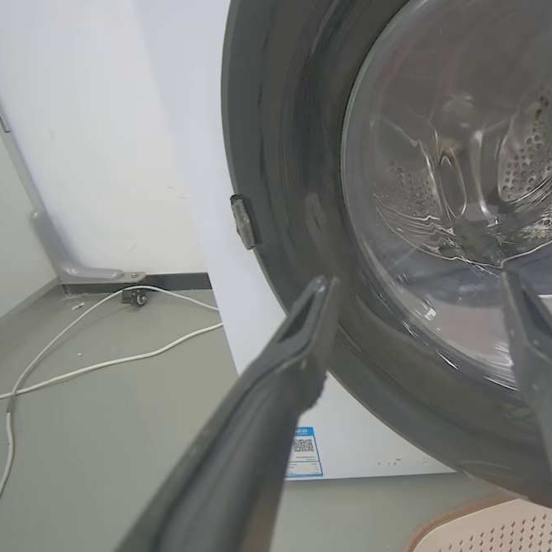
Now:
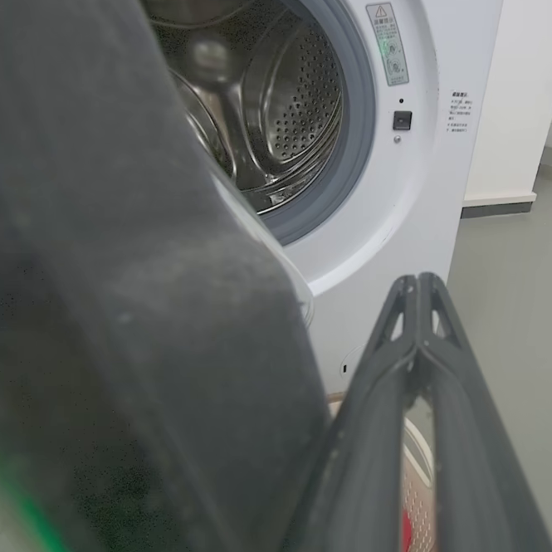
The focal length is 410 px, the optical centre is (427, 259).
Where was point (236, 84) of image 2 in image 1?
[479, 132]
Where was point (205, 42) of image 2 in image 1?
[456, 95]
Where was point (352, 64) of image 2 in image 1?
out of view
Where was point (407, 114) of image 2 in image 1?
out of view
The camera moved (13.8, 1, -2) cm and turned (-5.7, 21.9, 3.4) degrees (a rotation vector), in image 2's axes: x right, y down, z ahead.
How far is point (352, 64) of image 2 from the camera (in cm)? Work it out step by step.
In image 1: out of view, so can't triangulate
Depth ≈ 42.6 cm
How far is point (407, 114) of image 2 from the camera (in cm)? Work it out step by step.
In image 1: out of view, so can't triangulate
Depth ≈ 48.1 cm
